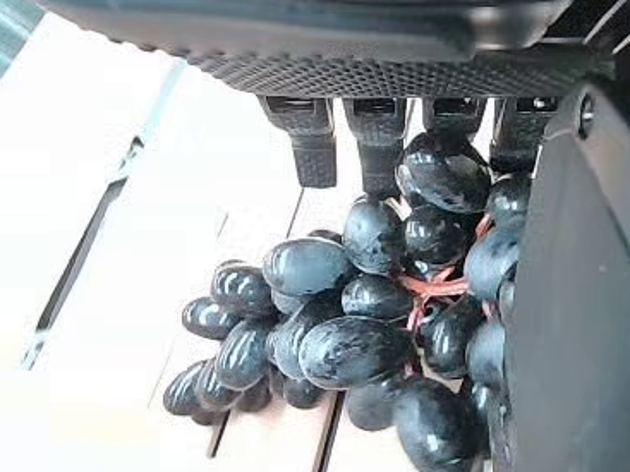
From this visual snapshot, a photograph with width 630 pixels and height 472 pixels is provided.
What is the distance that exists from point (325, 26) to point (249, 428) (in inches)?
6.70

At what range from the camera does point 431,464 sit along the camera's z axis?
109mm

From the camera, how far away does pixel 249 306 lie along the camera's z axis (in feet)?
0.592

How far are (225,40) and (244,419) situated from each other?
0.536 feet

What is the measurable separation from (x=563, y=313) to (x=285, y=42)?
4.5 cm

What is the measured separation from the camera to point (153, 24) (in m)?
0.065

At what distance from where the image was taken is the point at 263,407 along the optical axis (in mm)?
196

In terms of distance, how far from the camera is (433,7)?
0.171 ft

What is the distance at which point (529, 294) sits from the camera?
0.216 feet

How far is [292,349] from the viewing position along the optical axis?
158 millimetres

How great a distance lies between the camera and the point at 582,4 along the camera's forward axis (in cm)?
6.0

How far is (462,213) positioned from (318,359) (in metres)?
0.057

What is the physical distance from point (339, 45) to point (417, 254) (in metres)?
0.095

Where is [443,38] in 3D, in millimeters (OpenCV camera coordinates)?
(14, -22, 56)

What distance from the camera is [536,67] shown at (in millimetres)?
77

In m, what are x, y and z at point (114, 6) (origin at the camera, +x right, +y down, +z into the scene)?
(-0.022, -0.026, 0.064)

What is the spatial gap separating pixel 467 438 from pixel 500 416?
0.016 metres

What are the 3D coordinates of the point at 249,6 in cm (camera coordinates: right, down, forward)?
(-0.6, -2.4, 5.8)
